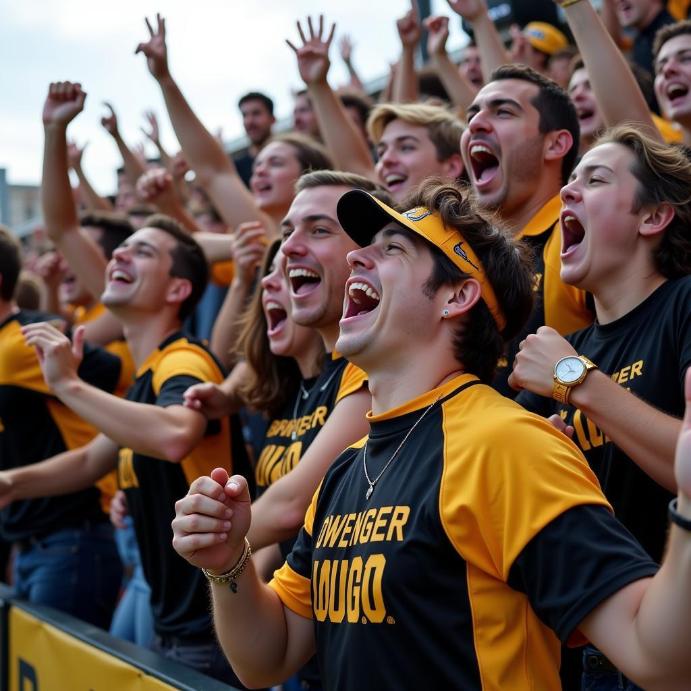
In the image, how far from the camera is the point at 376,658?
5.74 ft

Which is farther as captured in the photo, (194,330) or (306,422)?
(194,330)

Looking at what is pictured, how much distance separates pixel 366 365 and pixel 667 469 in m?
0.74

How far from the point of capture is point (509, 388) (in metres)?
2.97

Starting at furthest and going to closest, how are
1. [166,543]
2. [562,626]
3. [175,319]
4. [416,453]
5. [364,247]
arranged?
1. [175,319]
2. [166,543]
3. [364,247]
4. [416,453]
5. [562,626]

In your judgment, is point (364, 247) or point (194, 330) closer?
point (364, 247)

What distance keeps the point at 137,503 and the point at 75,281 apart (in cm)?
286

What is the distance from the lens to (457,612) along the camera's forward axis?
1.68 metres

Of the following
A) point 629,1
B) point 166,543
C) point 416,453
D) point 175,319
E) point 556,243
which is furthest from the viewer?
point 629,1

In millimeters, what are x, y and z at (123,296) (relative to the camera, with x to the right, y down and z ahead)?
(-1021, -225, 4066)

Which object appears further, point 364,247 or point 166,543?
point 166,543

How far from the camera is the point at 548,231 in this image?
3109mm

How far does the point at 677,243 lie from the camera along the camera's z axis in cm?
246

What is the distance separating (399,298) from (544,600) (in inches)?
32.3

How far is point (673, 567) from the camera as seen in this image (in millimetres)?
1336

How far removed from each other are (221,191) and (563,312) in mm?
2591

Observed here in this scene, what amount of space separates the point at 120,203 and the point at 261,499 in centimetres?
596

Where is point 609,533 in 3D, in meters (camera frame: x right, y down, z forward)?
(0.46, 0.32, 1.53)

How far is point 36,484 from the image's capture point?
401cm

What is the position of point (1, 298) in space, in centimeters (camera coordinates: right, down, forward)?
(-187, -26, 481)

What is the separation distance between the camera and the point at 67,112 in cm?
458

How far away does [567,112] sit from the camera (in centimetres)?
342

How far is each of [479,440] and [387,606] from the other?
0.38 meters
